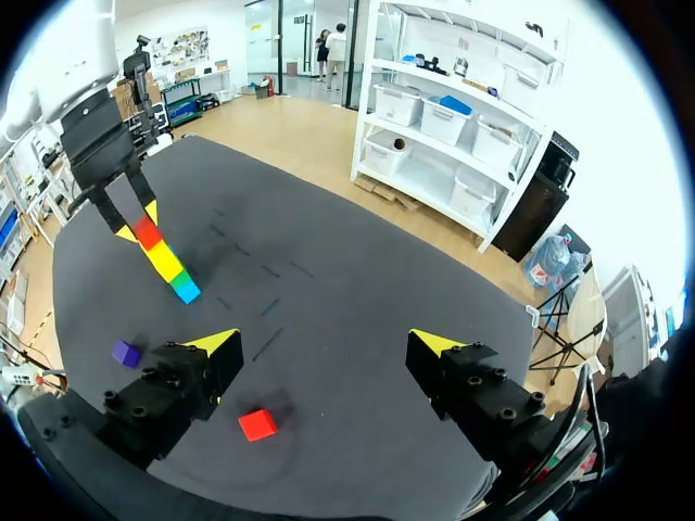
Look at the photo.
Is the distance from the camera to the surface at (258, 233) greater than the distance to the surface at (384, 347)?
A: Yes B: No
A
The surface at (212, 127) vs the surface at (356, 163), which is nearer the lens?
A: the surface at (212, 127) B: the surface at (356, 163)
B
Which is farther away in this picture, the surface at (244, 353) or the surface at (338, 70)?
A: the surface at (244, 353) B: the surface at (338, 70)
B
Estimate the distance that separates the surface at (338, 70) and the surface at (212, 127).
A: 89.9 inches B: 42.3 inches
A
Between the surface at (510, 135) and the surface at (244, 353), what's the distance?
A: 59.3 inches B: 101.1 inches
A
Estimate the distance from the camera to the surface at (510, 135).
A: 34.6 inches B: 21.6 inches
A
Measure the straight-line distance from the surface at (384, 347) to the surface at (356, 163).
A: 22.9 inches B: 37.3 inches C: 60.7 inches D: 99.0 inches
C
